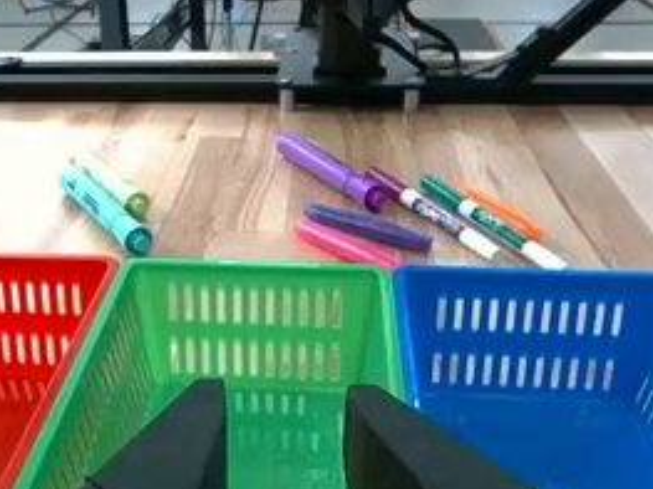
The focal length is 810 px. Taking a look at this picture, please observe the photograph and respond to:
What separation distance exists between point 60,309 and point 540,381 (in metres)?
0.213

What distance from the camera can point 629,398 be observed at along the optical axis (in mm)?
356

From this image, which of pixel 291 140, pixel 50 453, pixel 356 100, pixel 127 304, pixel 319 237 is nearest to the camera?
pixel 50 453

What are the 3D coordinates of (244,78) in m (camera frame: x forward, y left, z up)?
(0.746, 0.078, 0.153)

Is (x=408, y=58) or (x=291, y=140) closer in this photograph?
(x=291, y=140)

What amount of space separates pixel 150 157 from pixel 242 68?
0.197m

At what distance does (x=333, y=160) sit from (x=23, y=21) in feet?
11.564

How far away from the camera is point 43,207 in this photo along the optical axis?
20.94 inches

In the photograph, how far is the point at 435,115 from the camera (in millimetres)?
712

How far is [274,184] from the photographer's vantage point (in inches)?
22.55

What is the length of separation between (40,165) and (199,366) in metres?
0.317

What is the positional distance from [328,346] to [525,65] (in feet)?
1.536

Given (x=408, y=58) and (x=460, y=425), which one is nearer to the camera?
(x=460, y=425)

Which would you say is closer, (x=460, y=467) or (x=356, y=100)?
(x=460, y=467)

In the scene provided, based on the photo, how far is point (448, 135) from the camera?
0.667 m

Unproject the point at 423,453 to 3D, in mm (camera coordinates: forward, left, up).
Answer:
(85, -10, -22)

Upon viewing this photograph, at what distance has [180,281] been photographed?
0.343m

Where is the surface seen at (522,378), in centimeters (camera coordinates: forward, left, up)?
(36.0, -8.4, -5.9)

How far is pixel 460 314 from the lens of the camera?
349 millimetres

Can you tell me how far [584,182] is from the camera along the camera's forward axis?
1.916 feet

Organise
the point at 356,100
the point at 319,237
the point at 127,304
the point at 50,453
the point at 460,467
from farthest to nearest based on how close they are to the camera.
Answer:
1. the point at 356,100
2. the point at 319,237
3. the point at 127,304
4. the point at 50,453
5. the point at 460,467

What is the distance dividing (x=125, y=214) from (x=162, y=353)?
0.144 meters

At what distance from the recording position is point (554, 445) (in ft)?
1.092
